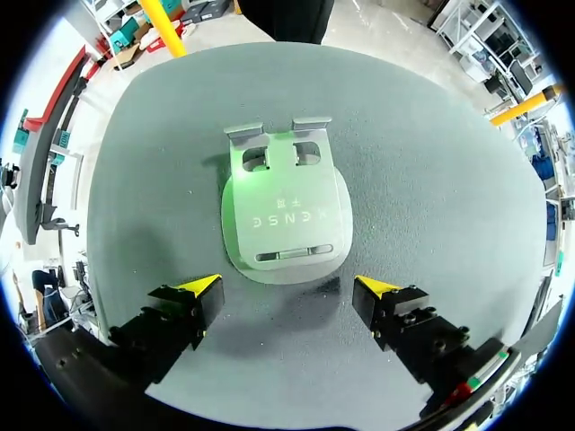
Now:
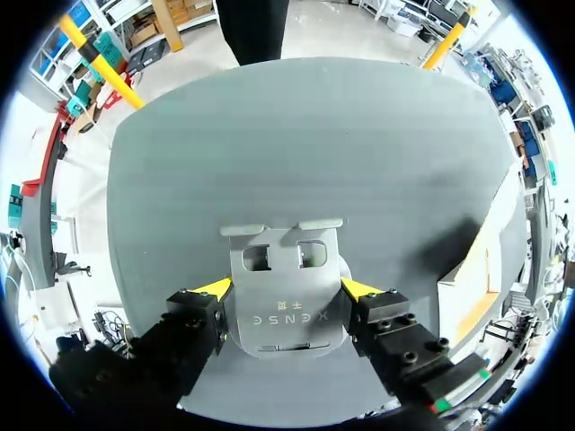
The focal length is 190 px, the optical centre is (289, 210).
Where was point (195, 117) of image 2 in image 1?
[282, 114]
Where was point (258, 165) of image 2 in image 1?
[382, 274]
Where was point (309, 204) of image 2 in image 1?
hidden
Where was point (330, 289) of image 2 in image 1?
moved
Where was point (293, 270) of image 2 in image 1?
moved
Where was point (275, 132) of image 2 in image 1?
[419, 218]
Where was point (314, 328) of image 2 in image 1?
moved
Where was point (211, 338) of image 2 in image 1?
on the gripper
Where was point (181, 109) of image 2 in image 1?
[252, 84]
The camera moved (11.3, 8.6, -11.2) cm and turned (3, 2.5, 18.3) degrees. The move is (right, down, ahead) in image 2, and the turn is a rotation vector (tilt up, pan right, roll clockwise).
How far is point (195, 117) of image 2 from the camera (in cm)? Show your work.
Match in image 1: (282, 114)
Lens distortion: too large to triangulate
Estimated depth ≈ 23.9 cm
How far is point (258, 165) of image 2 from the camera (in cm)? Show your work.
Match in image 1: (382, 274)
Lens distortion: too large to triangulate
Estimated depth ≈ 23.2 cm
